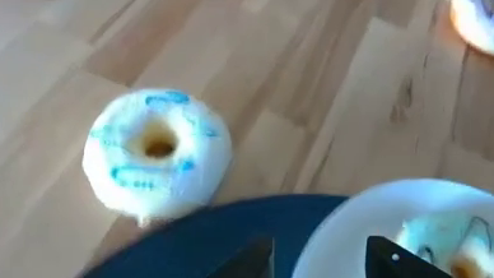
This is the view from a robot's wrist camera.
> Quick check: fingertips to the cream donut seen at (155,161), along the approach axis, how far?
Close to 13.1 centimeters.
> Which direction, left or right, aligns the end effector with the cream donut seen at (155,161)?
The cream donut seen at (155,161)? left.
